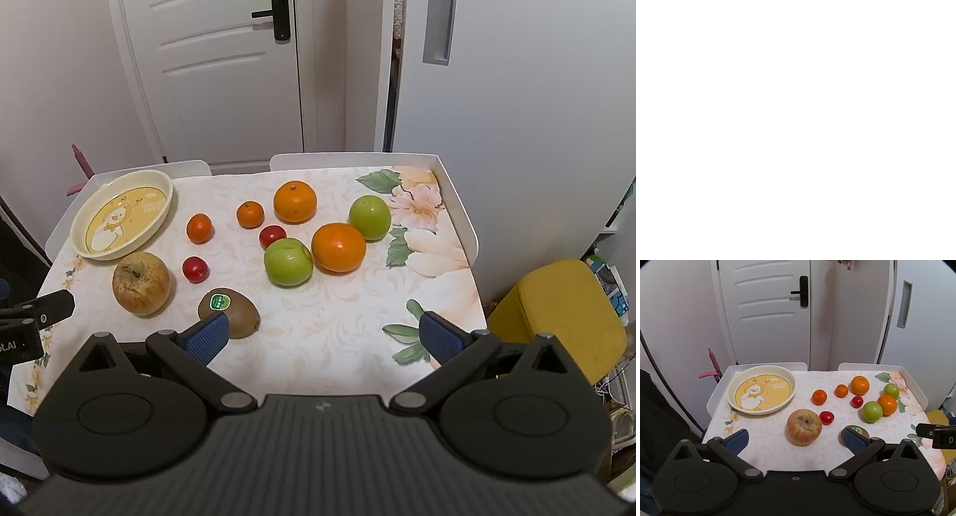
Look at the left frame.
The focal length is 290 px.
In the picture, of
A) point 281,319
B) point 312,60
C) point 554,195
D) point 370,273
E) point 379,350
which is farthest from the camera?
point 312,60

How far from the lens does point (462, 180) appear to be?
0.571 m

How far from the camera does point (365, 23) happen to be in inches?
18.70

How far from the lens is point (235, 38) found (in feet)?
3.162

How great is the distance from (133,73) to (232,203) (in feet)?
3.932

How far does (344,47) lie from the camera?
39.94 inches

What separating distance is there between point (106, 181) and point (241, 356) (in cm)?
46.2

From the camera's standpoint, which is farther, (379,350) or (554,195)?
(554,195)

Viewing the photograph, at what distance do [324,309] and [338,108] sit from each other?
1154 millimetres

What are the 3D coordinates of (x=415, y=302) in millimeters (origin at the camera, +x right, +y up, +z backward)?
(104, -65, -313)

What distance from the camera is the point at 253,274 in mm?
345

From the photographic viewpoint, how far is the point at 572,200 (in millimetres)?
597

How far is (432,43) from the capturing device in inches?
14.35

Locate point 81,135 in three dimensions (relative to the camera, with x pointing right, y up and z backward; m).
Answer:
(-0.940, 0.427, -0.815)

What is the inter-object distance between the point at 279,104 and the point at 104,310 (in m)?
1.166

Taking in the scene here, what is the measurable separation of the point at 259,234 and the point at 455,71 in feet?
1.344

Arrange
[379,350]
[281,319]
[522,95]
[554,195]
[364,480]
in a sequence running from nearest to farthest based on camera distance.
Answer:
[364,480]
[379,350]
[281,319]
[522,95]
[554,195]

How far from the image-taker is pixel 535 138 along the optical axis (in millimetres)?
475

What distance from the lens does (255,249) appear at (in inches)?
14.59

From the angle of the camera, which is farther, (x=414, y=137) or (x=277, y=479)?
(x=414, y=137)

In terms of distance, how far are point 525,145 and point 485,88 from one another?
6.88 inches

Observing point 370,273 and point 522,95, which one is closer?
point 370,273

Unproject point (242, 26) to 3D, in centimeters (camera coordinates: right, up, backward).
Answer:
(-31.9, 88.3, -93.0)
